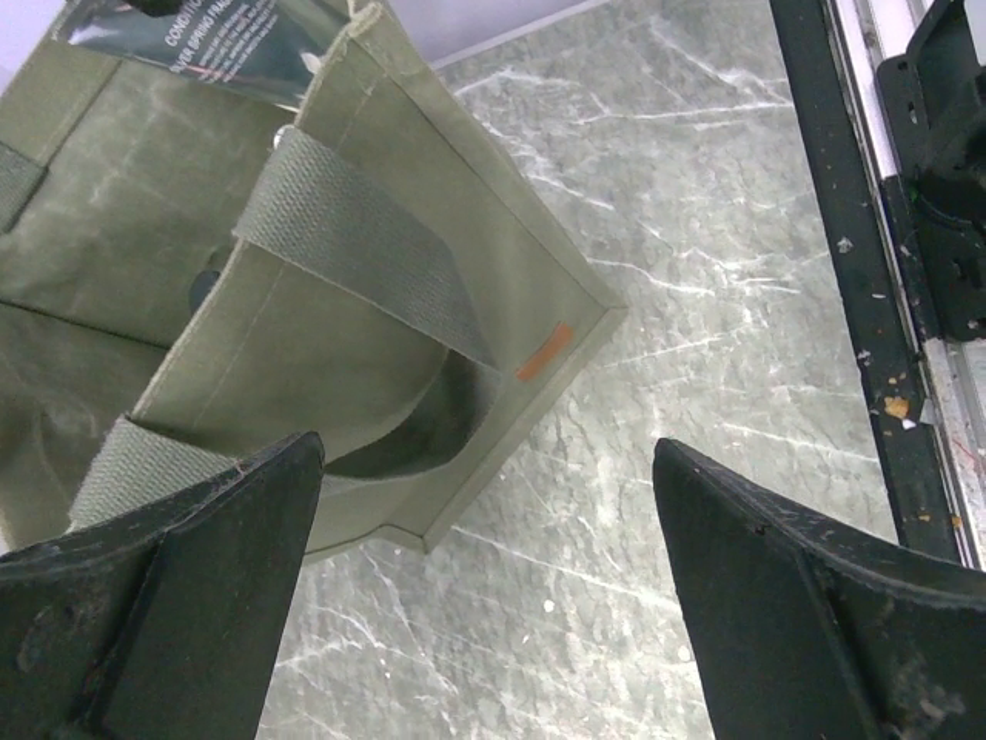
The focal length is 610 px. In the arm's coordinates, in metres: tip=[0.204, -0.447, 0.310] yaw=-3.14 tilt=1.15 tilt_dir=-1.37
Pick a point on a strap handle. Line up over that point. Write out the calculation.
Strap handle: at (355, 232)
Going straight down, the gripper lands at: (672, 494)
Error right in the image ≈ -0.054 m
Error up in the image ≈ 0.073 m
Image right, in the arm's axes = (cos(yaw), sin(yaw)) = (cos(-3.14), sin(-3.14)) = (-1.000, -0.002)
Image up, in the arm's axes = (-sin(yaw), cos(yaw)) = (0.002, -1.000)
Move = error right × image right + error up × image up = -0.054 × (-1.000, -0.002) + 0.073 × (0.002, -1.000) = (0.054, -0.073) m
New position = tip + move = (0.204, -0.447) + (0.054, -0.073) = (0.258, -0.520) m
Distance to move = √(0.054² + (-0.073)²) = 0.091 m
Already lined up (within 0.02 m)? 0.091 ≥ 0.02, so no
